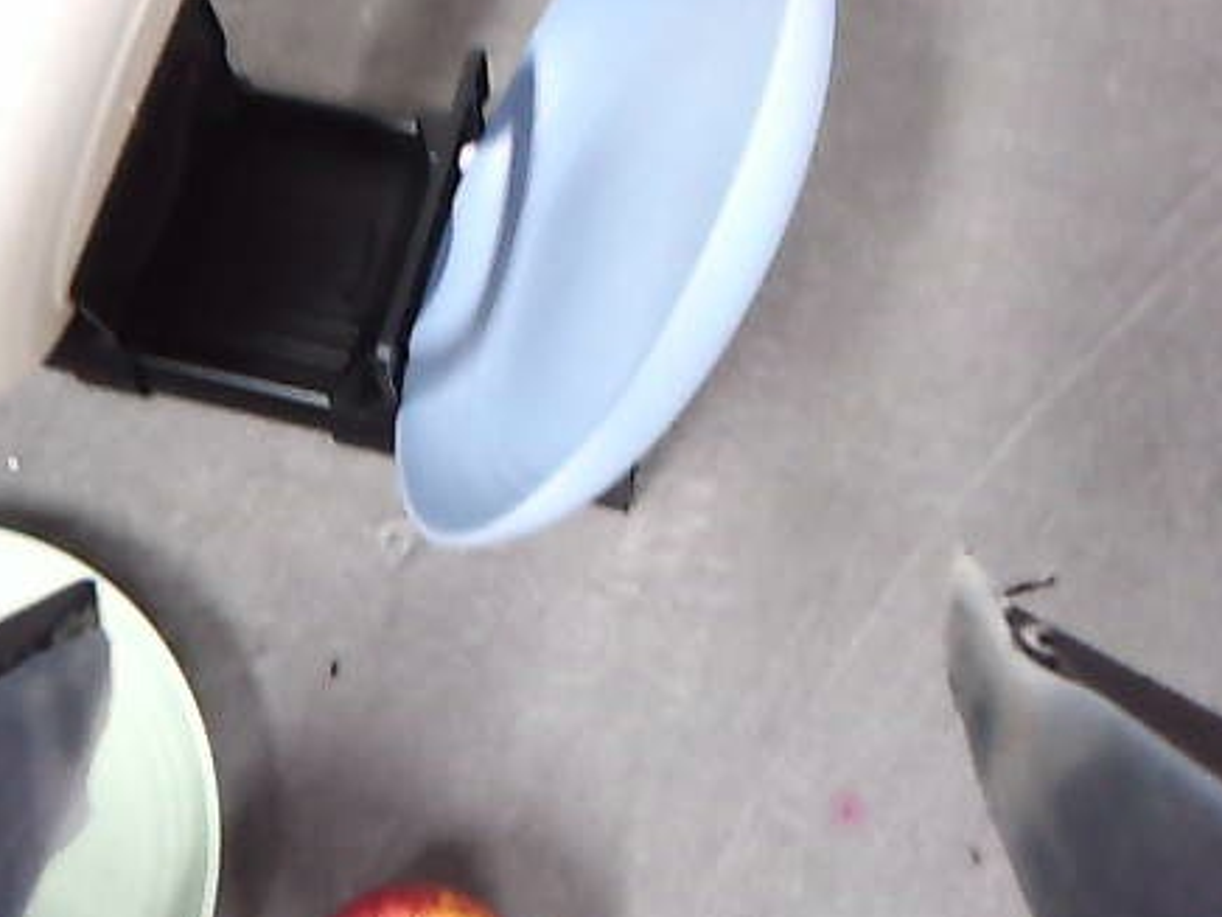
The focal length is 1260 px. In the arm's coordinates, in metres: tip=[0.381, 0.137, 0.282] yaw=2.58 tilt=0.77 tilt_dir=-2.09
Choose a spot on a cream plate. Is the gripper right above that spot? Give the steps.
Cream plate: pixel (40, 54)
Spot straight below the gripper: (562, 798)
Gap right in the picture: about -0.107 m
Gap up in the picture: about 0.135 m
Picture right, in the arm's axes = (cos(yaw), sin(yaw)) = (cos(2.58), sin(2.58)) = (-0.846, 0.533)
Picture up, in the arm's axes = (-sin(yaw), cos(yaw)) = (-0.533, -0.846)
Move = gap right * picture right + gap up * picture up = -0.107 * (-0.846, 0.533) + 0.135 * (-0.533, -0.846) = (0.019, -0.171) m
Target = tip + move = (0.381, 0.137) + (0.019, -0.171) = (0.400, -0.034) m
Length of the move = sqrt(0.019^2 + (-0.171)^2) = 0.172 m
Lined up (within 0.02 m)? 0.172 >= 0.02, so no
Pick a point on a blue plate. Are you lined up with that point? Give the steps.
Blue plate: pixel (640, 183)
Spot straight below the gripper: (562, 798)
Gap right in the picture: about 0.022 m
Gap up in the picture: about 0.156 m
Picture right, in the arm's axes = (cos(yaw), sin(yaw)) = (cos(2.58), sin(2.58)) = (-0.846, 0.533)
Picture up, in the arm's axes = (-sin(yaw), cos(yaw)) = (-0.533, -0.846)
Move = gap right * picture right + gap up * picture up = 0.022 * (-0.846, 0.533) + 0.156 * (-0.533, -0.846) = (-0.102, -0.120) m
Target = tip + move = (0.381, 0.137) + (-0.102, -0.120) = (0.279, 0.017) m
Length of the move = sqrt((-0.102)^2 + (-0.120)^2) = 0.157 m
Lined up (within 0.02 m)? 0.157 >= 0.02, so no
